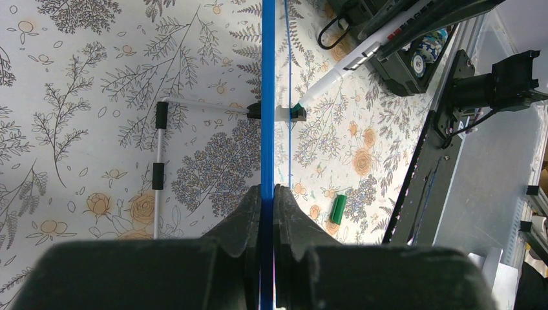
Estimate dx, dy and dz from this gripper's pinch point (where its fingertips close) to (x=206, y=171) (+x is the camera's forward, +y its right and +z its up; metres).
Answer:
(0.151, -0.072, 0.004)

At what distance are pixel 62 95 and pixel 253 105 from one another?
181 millimetres

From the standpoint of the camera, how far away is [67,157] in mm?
236

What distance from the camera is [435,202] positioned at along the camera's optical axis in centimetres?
53.3

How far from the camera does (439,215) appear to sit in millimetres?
541

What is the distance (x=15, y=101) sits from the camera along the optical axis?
21.9 cm

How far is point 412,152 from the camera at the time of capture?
499 mm

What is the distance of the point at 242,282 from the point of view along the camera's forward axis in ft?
0.172

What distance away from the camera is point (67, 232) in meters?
0.236

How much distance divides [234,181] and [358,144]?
0.209 meters

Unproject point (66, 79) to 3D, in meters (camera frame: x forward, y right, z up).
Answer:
(0.236, -0.179, 0.068)

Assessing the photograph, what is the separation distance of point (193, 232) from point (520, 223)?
904 mm

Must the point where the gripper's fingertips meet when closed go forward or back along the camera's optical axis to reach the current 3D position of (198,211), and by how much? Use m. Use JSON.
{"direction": "forward", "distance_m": 0.146}

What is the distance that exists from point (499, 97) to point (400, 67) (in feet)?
0.707

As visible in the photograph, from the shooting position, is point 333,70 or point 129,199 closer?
point 333,70

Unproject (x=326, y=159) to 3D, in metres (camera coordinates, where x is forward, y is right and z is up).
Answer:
(0.391, 0.072, -0.003)

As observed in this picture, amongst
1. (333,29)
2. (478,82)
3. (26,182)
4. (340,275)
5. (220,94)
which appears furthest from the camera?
(478,82)

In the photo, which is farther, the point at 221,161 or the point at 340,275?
the point at 221,161

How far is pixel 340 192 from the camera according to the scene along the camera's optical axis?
40.5 centimetres

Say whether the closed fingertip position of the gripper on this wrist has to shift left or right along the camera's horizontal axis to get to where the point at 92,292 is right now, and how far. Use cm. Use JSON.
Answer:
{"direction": "left", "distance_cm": 1.9}

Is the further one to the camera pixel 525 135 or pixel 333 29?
pixel 525 135

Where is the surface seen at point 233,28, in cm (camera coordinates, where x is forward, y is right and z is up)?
(31.7, -4.8, 14.8)

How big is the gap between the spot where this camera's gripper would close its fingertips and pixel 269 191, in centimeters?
3.1

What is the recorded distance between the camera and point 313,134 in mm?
379

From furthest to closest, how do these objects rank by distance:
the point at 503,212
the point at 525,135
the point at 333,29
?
1. the point at 525,135
2. the point at 503,212
3. the point at 333,29

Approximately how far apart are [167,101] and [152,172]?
7.2 cm

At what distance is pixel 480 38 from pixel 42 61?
31.89 inches
